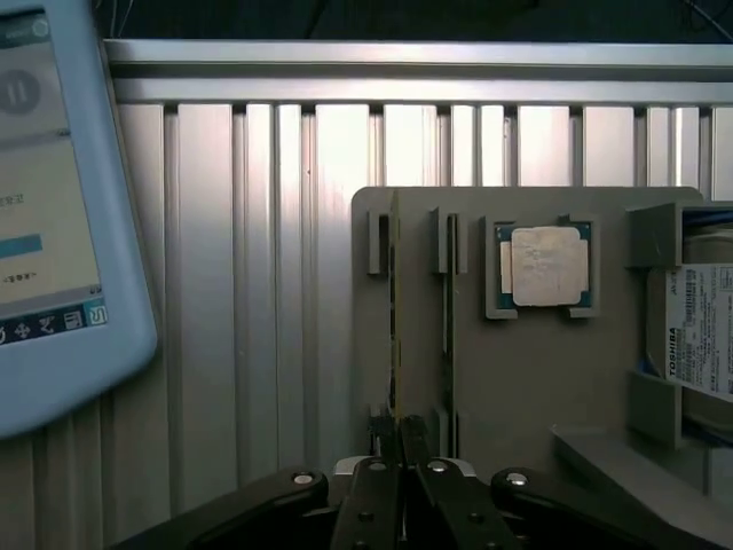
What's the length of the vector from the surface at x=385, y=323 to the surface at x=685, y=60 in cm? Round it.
24 cm.
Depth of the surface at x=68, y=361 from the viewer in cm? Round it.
23 cm.
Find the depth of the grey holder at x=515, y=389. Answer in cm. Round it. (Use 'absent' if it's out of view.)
26 cm.
